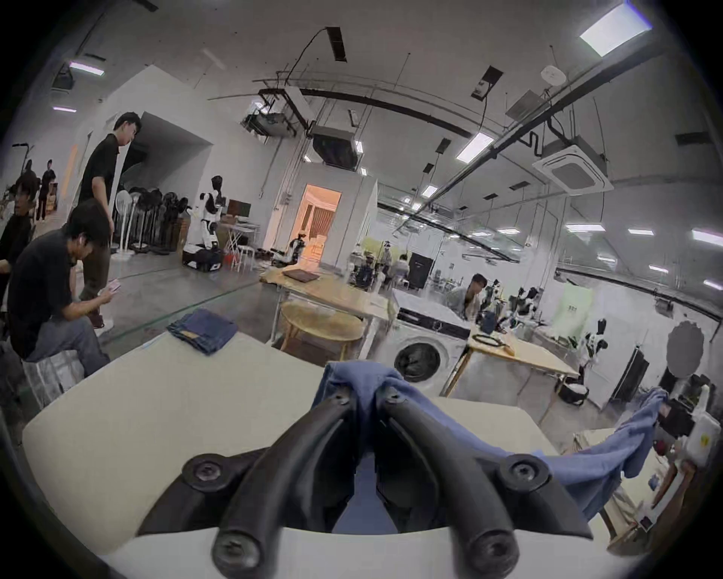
the spot at pixel (x=251, y=267) distance to camera (meters): 3.86
distance camera to the spot at pixel (x=191, y=409) (meters): 0.44
viewer distance to the spot at pixel (x=533, y=360) (meters): 1.50
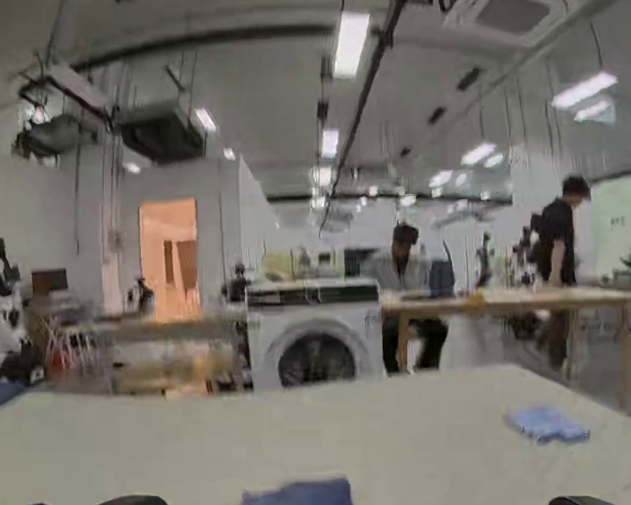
the spot at pixel (x=166, y=226) distance to camera (meters): 6.48
distance camera to the spot at pixel (x=562, y=111) (meters): 5.95
viewer distance to the spot at pixel (x=84, y=91) (meters): 3.82
